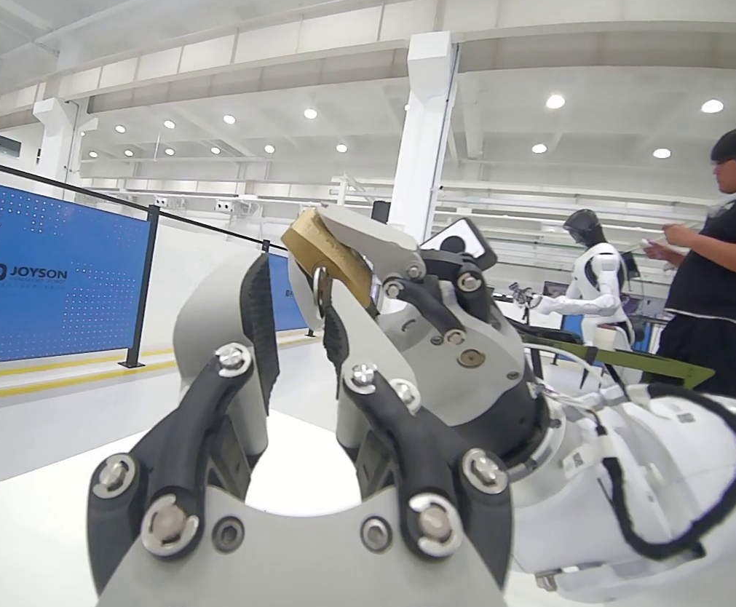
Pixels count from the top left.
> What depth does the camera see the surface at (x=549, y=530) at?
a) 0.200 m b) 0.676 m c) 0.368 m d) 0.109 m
a)
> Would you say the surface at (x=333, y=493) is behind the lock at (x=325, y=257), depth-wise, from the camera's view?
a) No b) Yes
b)
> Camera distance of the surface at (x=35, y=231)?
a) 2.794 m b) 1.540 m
b)
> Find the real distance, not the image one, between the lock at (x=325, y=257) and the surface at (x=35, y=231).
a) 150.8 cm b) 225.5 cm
b)
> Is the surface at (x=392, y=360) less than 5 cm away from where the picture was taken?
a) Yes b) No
b)
